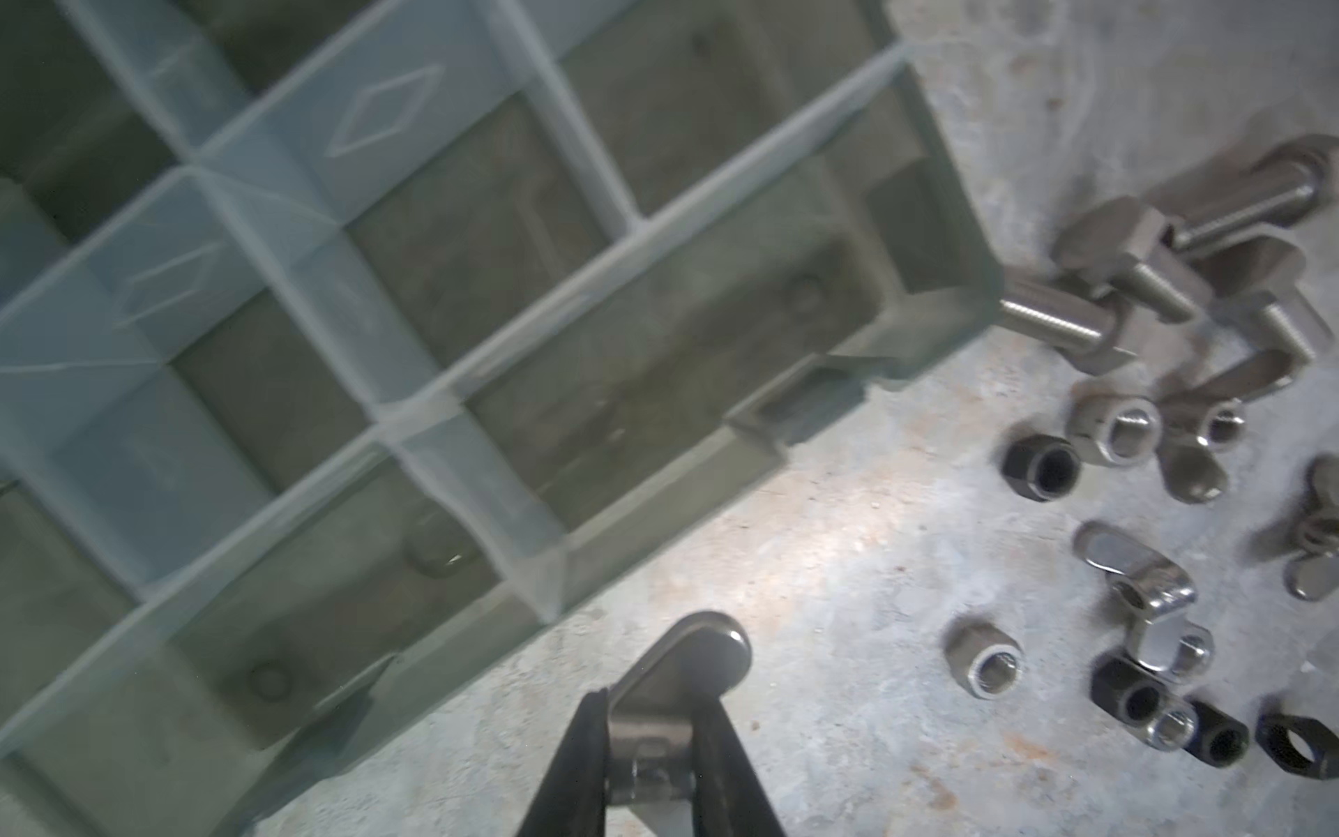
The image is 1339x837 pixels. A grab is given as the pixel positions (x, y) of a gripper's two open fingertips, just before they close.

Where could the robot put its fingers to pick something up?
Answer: [[937, 702], [1017, 609]]

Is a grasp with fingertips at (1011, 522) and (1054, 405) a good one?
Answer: Yes

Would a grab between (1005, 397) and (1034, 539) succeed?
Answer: Yes

